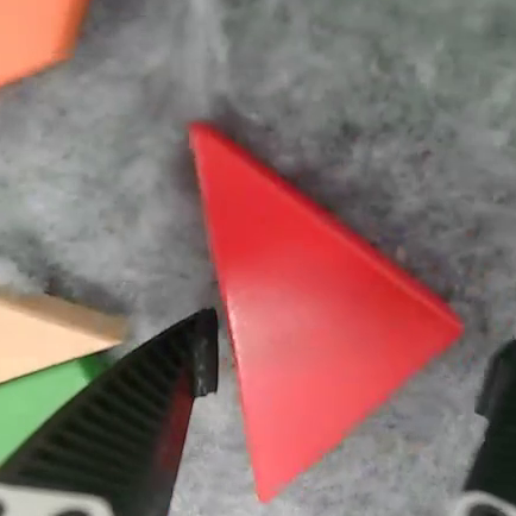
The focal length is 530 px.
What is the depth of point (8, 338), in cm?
12.1
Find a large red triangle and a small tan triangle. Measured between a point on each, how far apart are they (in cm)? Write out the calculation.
Large red triangle: pixel (306, 315), depth ≈ 11.1 cm
Small tan triangle: pixel (8, 328), depth ≈ 12.0 cm
Difference across the image ≈ 6.6 cm
Depth difference = 12.0 − 11.1 = 0.9 cm
Straight-line distance = √(difference across the image² + depth difference²) = √(6.6² + 0.9²) = 6.7 cm
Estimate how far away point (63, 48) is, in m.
0.097
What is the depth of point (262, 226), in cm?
10.5
